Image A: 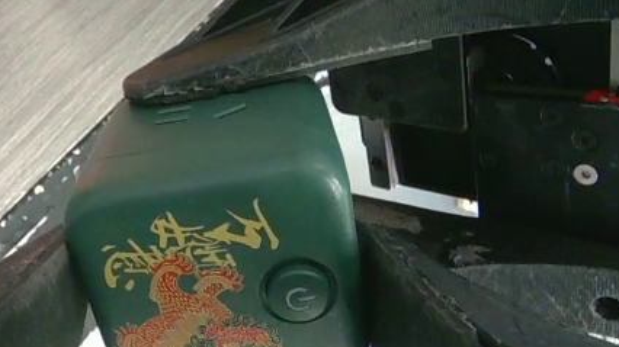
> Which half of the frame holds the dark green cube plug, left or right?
left
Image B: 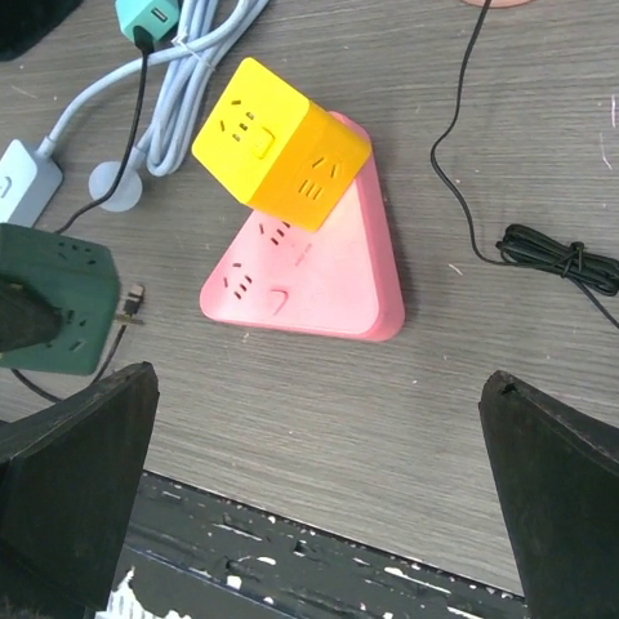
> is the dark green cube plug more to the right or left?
left
